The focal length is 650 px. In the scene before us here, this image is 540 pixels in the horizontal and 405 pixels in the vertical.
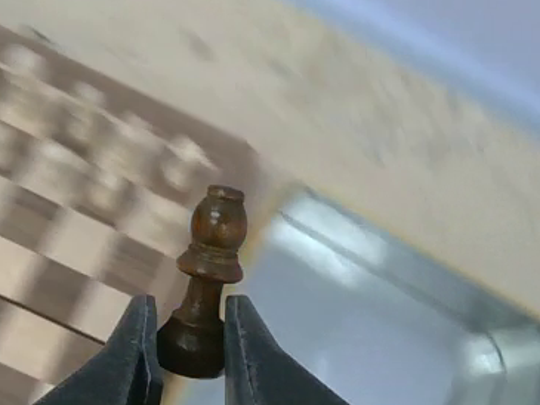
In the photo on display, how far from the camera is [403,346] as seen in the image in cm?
39.2

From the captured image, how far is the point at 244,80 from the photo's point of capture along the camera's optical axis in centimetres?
43.4

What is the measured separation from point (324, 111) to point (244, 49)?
0.225 ft

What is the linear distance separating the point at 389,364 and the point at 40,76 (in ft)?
0.865

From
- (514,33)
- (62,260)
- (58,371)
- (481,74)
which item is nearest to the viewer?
(58,371)

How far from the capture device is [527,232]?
0.460 meters

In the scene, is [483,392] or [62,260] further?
[483,392]

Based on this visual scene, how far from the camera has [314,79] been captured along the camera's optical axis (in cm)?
45.2

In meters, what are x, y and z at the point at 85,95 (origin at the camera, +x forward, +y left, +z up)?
(0.362, 0.106, 0.061)

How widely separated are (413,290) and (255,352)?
0.314 m

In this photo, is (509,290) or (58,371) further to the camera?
(509,290)

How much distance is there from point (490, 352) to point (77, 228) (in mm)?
262

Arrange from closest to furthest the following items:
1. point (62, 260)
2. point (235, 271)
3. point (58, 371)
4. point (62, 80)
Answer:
point (235, 271), point (58, 371), point (62, 260), point (62, 80)

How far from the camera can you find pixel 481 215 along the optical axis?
453 mm

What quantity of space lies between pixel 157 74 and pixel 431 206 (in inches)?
7.89

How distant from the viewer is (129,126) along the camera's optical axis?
14.27 inches

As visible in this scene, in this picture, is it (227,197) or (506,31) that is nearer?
(227,197)

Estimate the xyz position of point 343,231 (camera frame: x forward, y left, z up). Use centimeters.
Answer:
(38.0, -4.2, -1.7)

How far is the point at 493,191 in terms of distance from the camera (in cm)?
46.4

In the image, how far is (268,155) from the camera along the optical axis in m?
0.417

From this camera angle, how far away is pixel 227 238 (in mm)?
139

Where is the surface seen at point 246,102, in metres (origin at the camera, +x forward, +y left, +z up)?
(0.428, 0.017, 0.065)

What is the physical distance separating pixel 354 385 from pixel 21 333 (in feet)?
0.620
